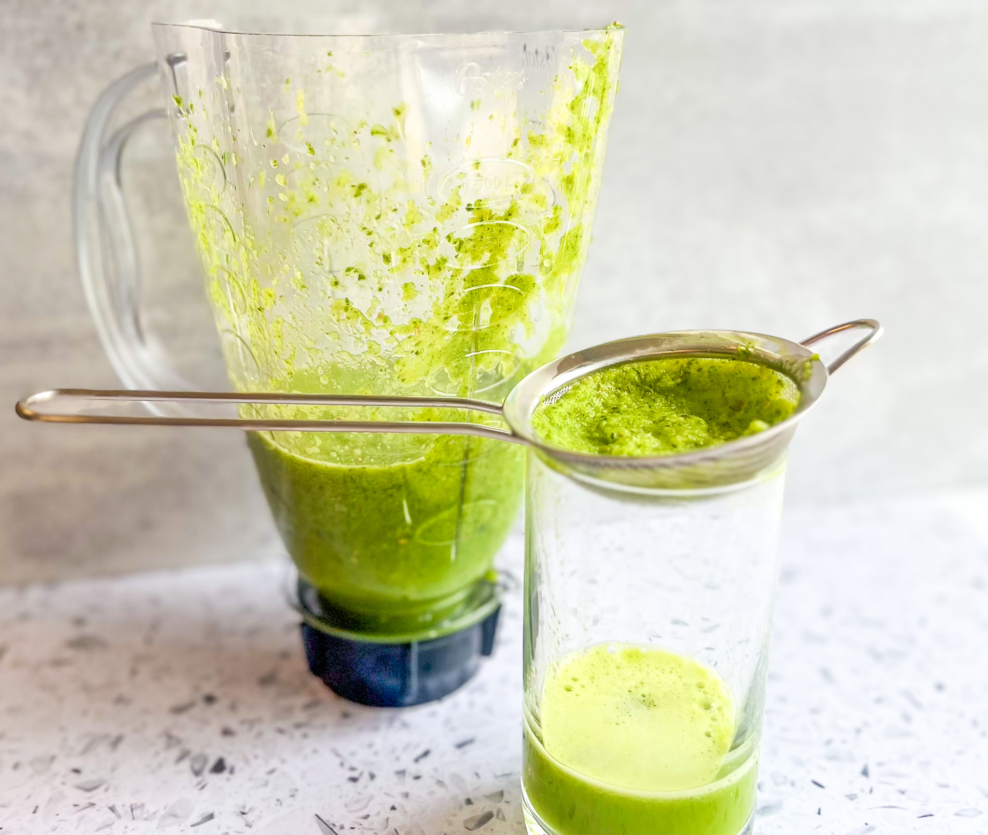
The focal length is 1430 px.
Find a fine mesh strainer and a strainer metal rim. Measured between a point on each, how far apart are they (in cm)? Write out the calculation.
Fine mesh strainer: at (514, 408), depth ≈ 41.8 cm
Strainer metal rim: at (653, 351), depth ≈ 45.4 cm
Offset across the image ≈ 4.8 cm
Depth offset = 45.4 - 41.8 = 3.6 cm
Distance = √(offset across the image² + depth offset²) = √(4.8² + 3.6²) = 6.0 cm
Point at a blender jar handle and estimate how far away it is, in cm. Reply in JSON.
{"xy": [116, 241], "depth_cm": 53.2}
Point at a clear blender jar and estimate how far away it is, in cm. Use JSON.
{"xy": [373, 292], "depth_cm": 44.8}
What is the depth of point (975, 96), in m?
0.616
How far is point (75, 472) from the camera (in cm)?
59.2
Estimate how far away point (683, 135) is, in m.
0.590
